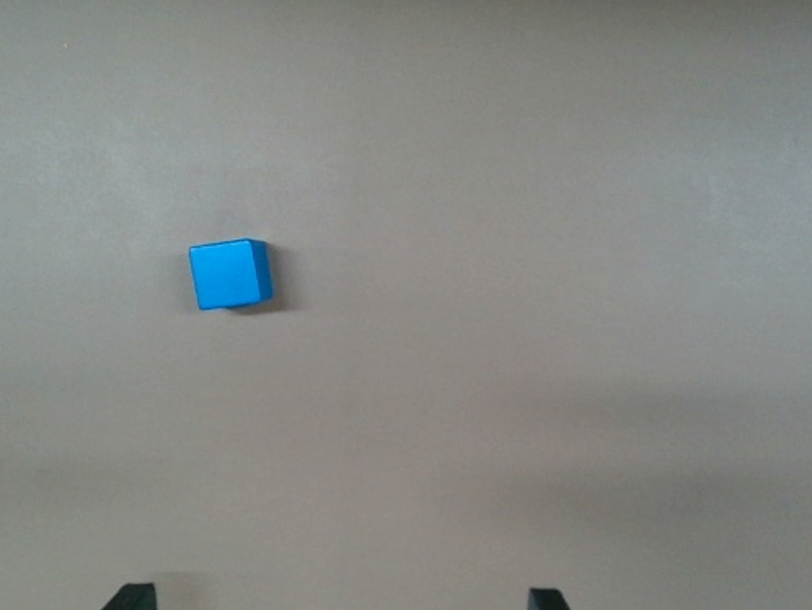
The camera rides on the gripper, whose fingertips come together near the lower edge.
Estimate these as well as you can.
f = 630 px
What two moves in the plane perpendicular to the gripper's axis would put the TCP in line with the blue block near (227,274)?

Left: 0.111 m, up: 0.098 m

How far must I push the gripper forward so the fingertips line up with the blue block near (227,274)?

About 0.335 m

